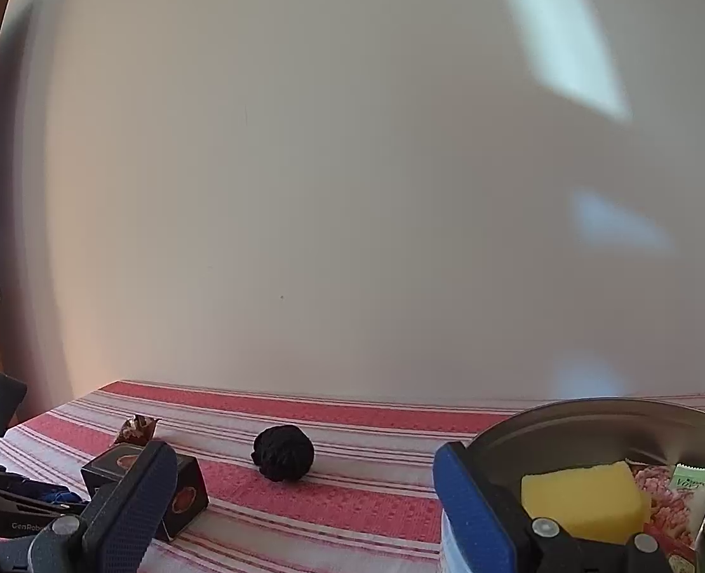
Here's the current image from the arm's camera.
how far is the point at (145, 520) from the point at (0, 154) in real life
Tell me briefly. It's about 1128 mm.
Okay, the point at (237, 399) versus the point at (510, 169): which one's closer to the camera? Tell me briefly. The point at (510, 169) is closest.
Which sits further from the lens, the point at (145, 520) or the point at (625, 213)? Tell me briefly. The point at (625, 213) is further.
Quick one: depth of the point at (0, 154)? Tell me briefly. Approximately 673 mm.
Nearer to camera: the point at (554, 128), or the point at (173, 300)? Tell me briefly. The point at (554, 128) sits closer.
